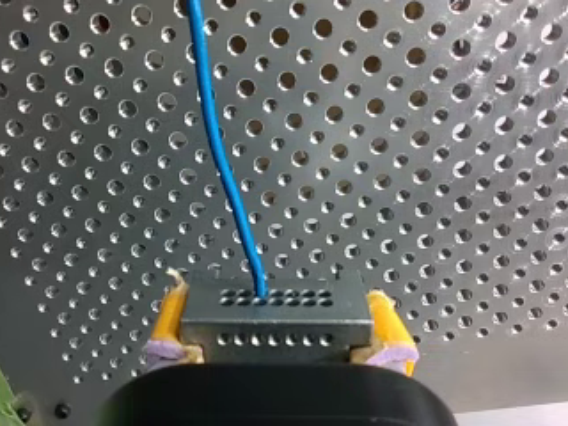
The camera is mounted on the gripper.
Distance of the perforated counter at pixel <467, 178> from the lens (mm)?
The perforated counter at pixel <467, 178> sits about 280 mm away.
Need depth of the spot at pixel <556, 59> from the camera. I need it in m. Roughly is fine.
It's about 0.25 m away.
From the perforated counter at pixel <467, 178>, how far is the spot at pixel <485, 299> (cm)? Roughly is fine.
I get 8 cm.
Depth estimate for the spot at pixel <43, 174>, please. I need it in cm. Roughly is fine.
Estimated at 28 cm.
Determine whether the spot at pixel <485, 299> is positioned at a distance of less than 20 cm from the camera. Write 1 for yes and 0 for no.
0
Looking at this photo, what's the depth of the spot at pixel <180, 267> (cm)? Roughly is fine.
It's roughly 31 cm from the lens.
